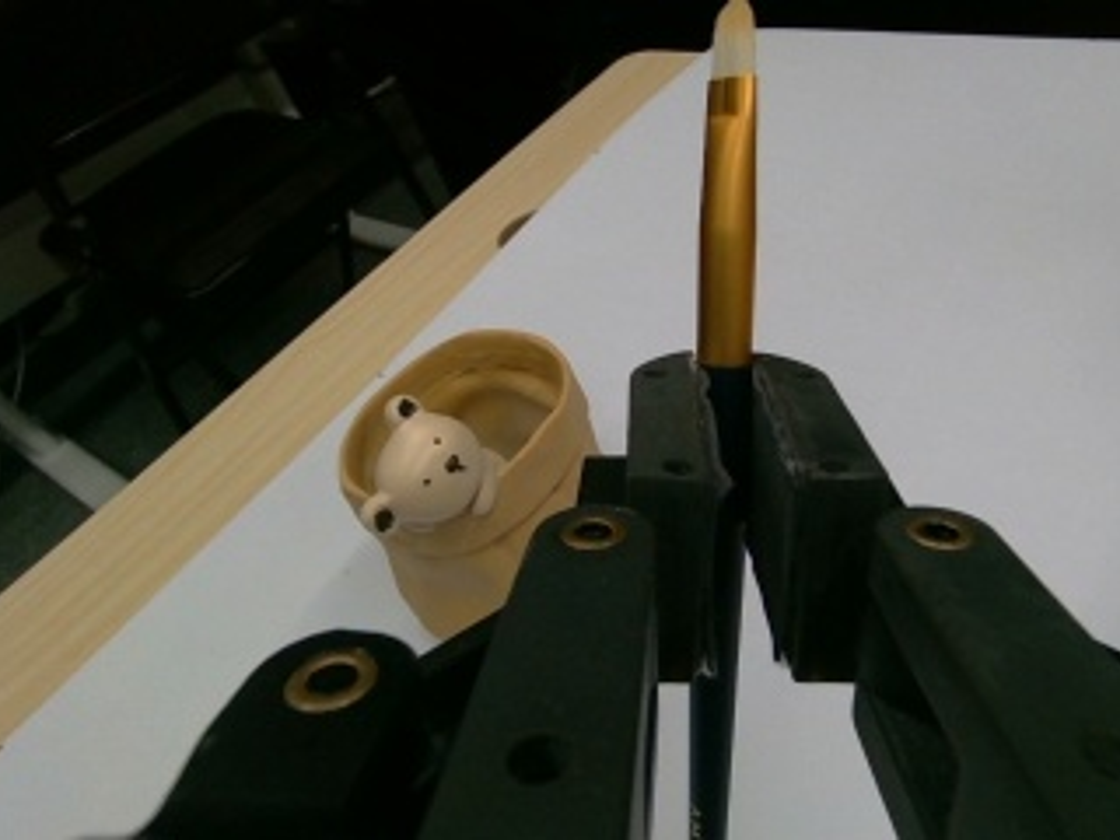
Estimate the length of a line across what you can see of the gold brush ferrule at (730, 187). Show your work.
Physical size ≈ 3.6 cm
Opposite edges: (724, 366), (734, 79)
Apparent size = √((734 − 724)² + (366 − 79)²) = 287 px
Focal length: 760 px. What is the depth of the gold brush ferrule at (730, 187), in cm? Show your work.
Depth = focal length × physical size / apparent size = 760 × 3.6 / 287 = 9.5 cm
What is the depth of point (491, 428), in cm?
26.9
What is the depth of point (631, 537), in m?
0.071
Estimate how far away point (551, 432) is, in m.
0.222
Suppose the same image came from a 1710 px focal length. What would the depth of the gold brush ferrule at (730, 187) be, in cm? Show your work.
Depth = focal length × physical size / apparent size = 1710 × 3.6 / 287 = 21.4 cm
